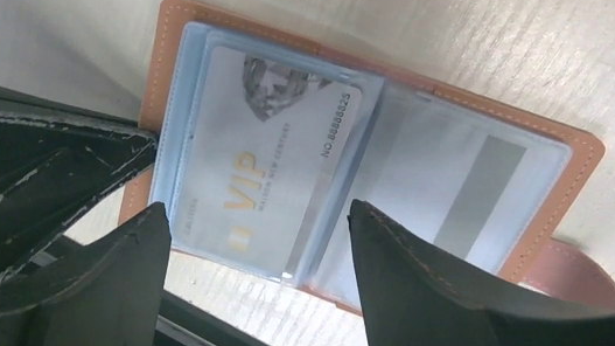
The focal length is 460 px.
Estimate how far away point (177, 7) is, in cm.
17.1
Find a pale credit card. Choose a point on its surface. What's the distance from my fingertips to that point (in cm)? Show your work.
Where the fingertips would meet: pixel (252, 203), depth ≈ 14.9 cm
Pale credit card: pixel (274, 124), depth ≈ 17.2 cm
Forward = object depth − fingertip depth = 17.2 − 14.9 = 2.3 cm
Right of the fingertips ≈ 0.8 cm
Down from the fingertips ≈ -2.7 cm
Total distance = √(forward² + right² + down²) = √(2.3² + 0.8² + (-2.7)²) = 3.6 cm
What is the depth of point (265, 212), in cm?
18.7
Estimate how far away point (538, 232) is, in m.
0.171
